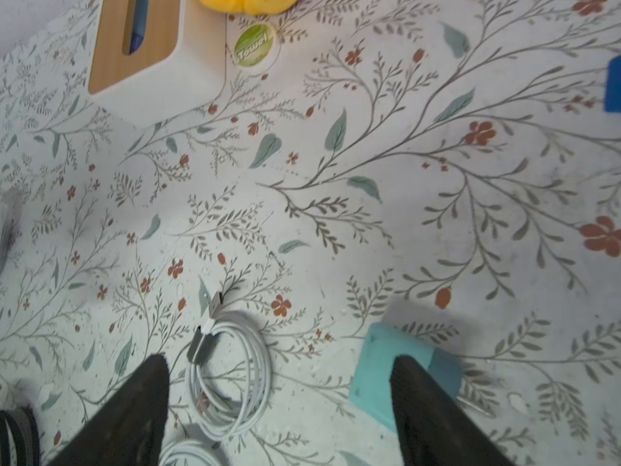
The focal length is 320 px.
To grasp the green round puck @ x=254, y=43, what opening width is needed?
Something like 42 millimetres.
Work out which of the teal adapter @ x=377, y=374 and the green round puck @ x=254, y=43 is closer to the camera.
That's the teal adapter.
